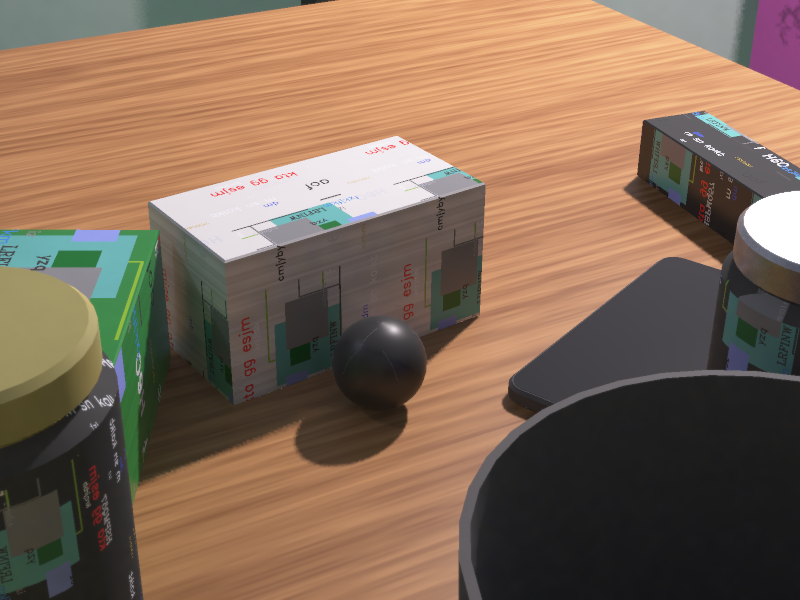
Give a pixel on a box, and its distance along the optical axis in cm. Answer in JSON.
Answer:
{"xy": [316, 260], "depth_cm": 54.1}

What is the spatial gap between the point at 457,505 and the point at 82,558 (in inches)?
7.79

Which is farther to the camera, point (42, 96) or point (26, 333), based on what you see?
point (42, 96)

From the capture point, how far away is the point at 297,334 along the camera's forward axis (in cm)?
55.2

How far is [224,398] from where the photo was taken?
0.553 m

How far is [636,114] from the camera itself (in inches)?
33.37

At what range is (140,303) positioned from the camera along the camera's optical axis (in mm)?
505

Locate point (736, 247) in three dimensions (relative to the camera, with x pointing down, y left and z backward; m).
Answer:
(-0.018, -0.116, -0.444)

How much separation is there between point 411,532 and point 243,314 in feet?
0.386

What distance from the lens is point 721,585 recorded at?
43.5 cm

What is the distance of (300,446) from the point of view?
20.62 inches

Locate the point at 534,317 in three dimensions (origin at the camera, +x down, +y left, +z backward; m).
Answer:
(0.008, -0.064, -0.616)

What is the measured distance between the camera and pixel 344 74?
35.81 inches

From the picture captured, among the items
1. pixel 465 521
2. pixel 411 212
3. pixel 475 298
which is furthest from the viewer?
pixel 475 298

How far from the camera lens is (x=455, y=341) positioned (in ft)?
1.955

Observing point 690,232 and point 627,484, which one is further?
point 690,232

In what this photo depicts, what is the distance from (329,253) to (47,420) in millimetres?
253

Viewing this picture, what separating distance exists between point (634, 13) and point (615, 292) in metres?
2.100
